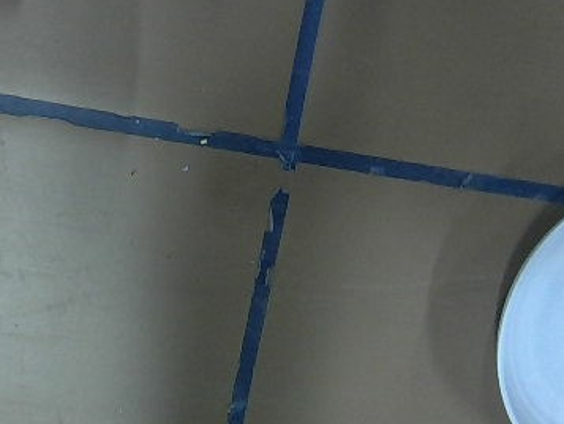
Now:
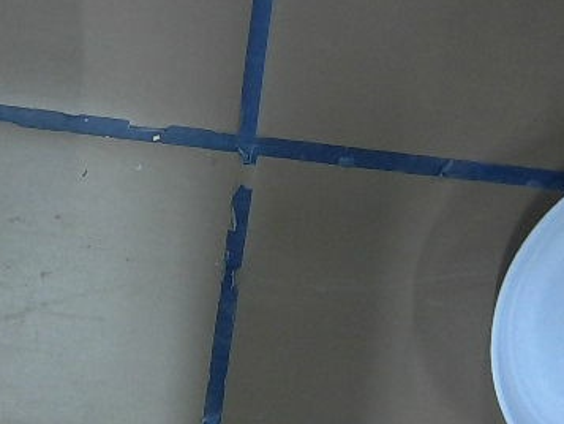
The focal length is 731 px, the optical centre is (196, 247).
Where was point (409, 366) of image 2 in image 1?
[421, 358]
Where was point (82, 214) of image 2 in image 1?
[128, 211]
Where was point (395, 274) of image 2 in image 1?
[414, 275]
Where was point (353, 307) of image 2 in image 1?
[374, 304]
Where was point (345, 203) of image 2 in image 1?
[374, 209]
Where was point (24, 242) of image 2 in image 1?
[70, 237]
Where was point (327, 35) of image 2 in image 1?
[369, 53]
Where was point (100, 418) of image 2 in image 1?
[133, 403]
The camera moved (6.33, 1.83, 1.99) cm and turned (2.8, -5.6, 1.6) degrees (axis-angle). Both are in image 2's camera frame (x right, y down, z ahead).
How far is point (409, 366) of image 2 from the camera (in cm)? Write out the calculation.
In image 1: (421, 358)
Lens distortion: small
Corrected for the turn = (421, 358) rotated by (-2.8, 5.6, -1.6) degrees = (508, 392)
Parallax in x = 508 - 409 = 99 px
Pixels from centre = 508 - 196 = 312 px
Depth = (focal length * move right - pixels from centre * move ahead) / parallax = (731 * 6.33 - 312 * 1.99) / 99 = (4627.23 - 620.88) / 99 = 4006.35 / 99 = 40.5 cm
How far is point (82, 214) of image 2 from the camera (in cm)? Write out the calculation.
In image 1: (128, 211)
Lens distortion: small
Corrected for the turn = (128, 211) rotated by (-2.8, 5.6, -1.6) degrees = (199, 248)
Parallax in x = 199 - 82 = 117 px
Pixels from centre = 199 - 196 = 3 px
Depth = (focal length * move right - pixels from centre * move ahead) / parallax = (731 * 6.33 - 3 * 1.99) / 117 = (4627.23 - 5.97) / 117 = 4621.26 / 117 = 39.5 cm
